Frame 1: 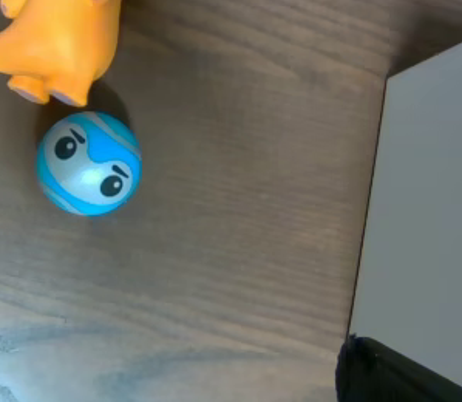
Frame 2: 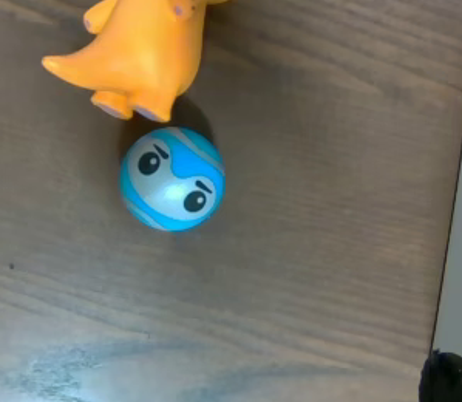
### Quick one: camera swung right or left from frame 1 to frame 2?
Left.

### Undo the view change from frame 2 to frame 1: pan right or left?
Left.

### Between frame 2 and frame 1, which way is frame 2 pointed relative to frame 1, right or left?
Left.

